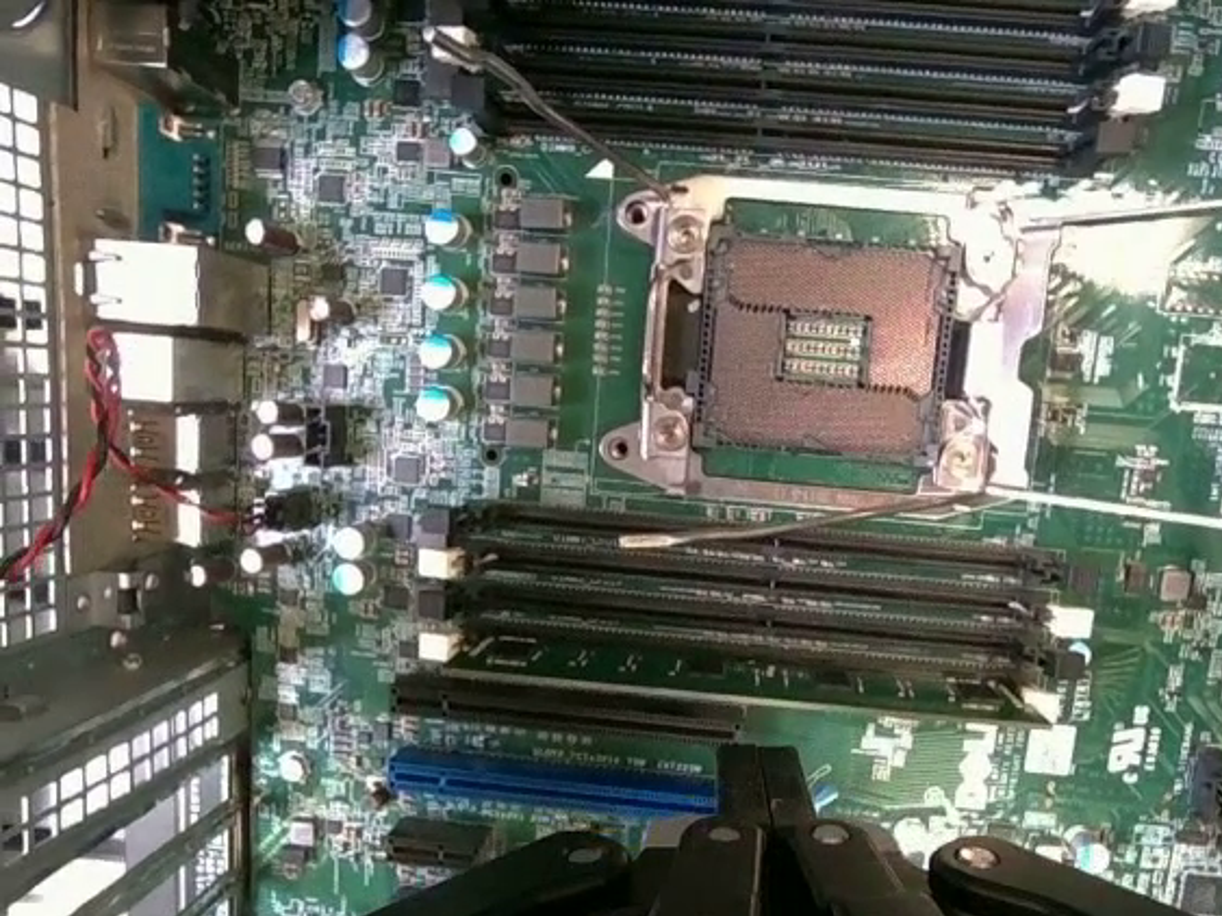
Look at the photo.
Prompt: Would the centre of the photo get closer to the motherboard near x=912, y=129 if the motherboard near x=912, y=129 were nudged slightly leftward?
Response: yes

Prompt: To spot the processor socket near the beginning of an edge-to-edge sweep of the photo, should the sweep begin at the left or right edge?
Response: right

